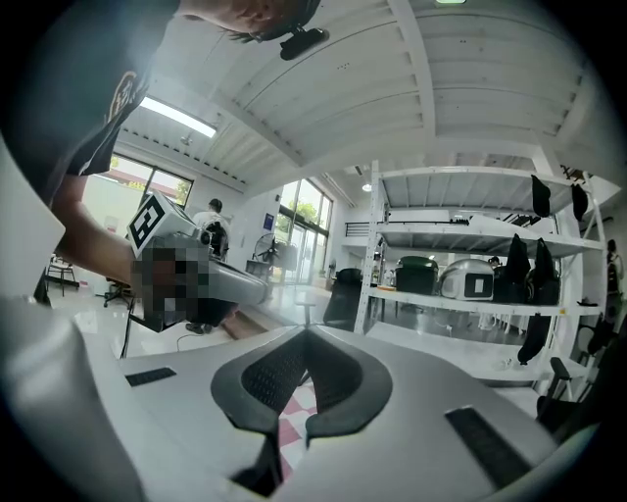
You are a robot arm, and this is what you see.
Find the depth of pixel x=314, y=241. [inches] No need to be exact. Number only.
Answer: 232
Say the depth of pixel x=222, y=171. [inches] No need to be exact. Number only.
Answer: 109
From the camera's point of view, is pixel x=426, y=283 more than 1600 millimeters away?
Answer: no
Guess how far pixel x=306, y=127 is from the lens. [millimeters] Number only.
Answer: 1638
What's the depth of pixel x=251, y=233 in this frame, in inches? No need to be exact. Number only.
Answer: 143
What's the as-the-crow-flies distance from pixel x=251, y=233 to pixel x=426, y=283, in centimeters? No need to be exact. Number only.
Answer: 371
